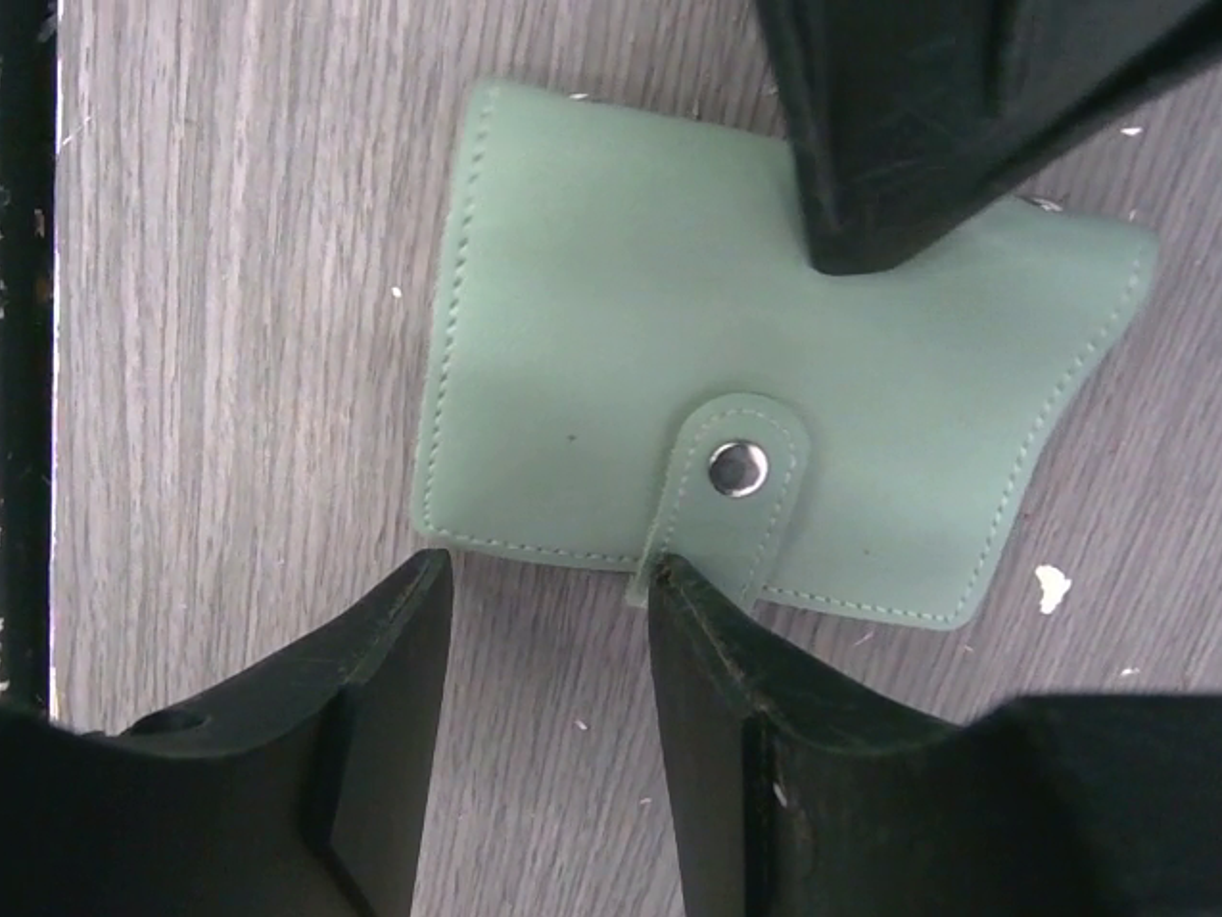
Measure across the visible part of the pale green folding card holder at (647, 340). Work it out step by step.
Actual size ≈ 10.1 cm
Edges: (437, 305), (1047, 431)
Size in the image = √((1047 - 437)² + (431 - 305)²) = 623 px
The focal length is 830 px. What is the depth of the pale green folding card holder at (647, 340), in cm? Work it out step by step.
Distance from the camera = focal length × actual size / size in the image = 830 × 10.1 / 623 = 13.5 cm
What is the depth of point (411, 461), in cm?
15.1
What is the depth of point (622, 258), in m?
0.126
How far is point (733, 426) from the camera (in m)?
0.135
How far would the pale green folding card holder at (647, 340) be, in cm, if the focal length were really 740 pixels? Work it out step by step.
Distance from the camera = focal length × actual size / size in the image = 740 × 10.1 / 623 = 12.0 cm
